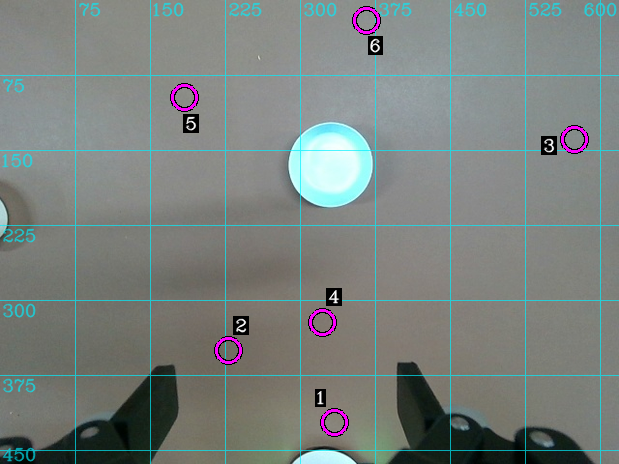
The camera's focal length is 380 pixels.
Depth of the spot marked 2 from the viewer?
Roughly 25.6 inches.
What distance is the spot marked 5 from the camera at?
Depth: 22.0 inches.
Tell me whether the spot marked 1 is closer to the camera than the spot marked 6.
No.
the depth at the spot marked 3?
Its depth is about 21.4 inches.
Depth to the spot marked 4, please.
The camera is 24.8 inches from the spot marked 4.
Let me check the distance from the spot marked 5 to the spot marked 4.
Looks like 16.4 inches.
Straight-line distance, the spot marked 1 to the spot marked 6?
~26.0 inches
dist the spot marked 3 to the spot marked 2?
About 25.2 inches apart.
